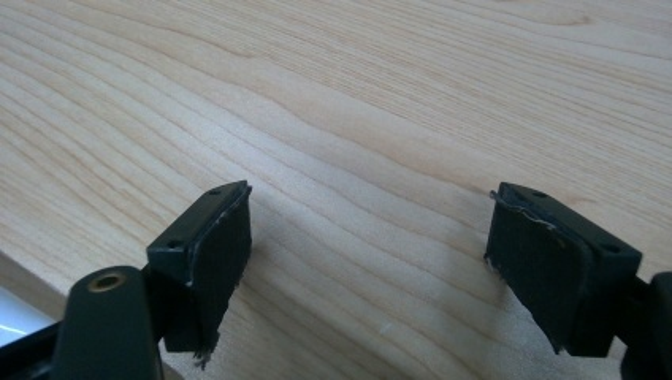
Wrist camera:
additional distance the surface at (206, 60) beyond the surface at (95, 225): 3.5 cm
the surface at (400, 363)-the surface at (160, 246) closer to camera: the surface at (160, 246)
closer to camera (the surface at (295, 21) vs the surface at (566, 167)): the surface at (566, 167)
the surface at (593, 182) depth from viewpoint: 11.4 cm
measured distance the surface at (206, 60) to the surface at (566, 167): 14.3 cm
